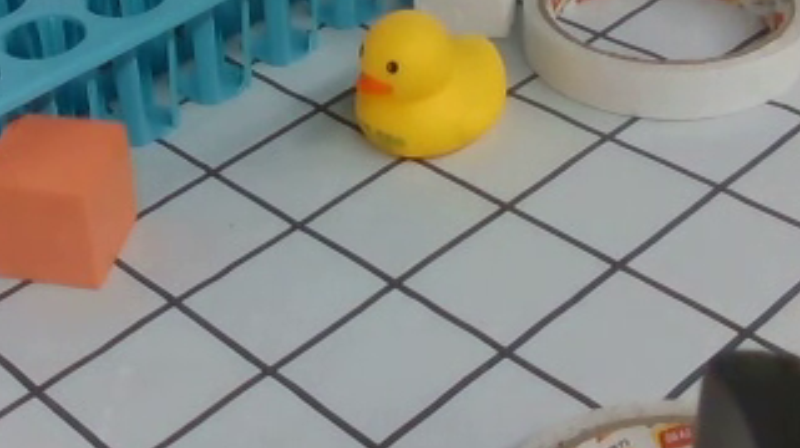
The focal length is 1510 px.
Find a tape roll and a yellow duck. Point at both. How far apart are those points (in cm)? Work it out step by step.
Tape roll: pixel (671, 90), depth: about 48.4 cm
Yellow duck: pixel (434, 90), depth: about 47.4 cm
Offset in the image plane: about 7.6 cm
Depth offset = 48.4 - 47.4 = 1.0 cm
Total distance = sqrt(offset in the image plane^2 + depth offset^2) = sqrt(7.6^2 + 1.0^2) = 7.7 cm
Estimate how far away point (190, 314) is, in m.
0.423
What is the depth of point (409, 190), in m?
0.466
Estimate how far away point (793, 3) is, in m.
0.506
